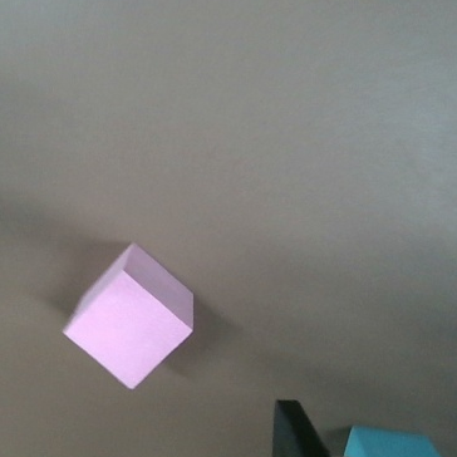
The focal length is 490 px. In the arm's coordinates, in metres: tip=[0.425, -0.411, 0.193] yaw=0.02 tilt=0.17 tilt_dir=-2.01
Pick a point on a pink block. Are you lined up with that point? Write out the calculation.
Pink block: pixel (134, 315)
Where the gripper would land: (168, 258)
Offset right in the image ≈ -0.017 m
Offset up in the image ≈ -0.020 m
Image right, in the arm's axes = (cos(yaw), sin(yaw)) = (cos(0.02), sin(0.02)) = (1.000, 0.020)
Image up, in the arm's axes = (-sin(yaw), cos(yaw)) = (-0.020, 1.000)
Move = offset right × image right + offset up × image up = -0.017 × (1.000, 0.020) + (-0.020) × (-0.020, 1.000) = (-0.017, -0.020) m
Goal = tip + move = (0.425, -0.411) + (-0.017, -0.020) = (0.408, -0.431) m
Length of the move = √((-0.017)² + (-0.020)²) = 0.026 m
Lined up (within 0.02 m)? 0.026 ≥ 0.02, so no
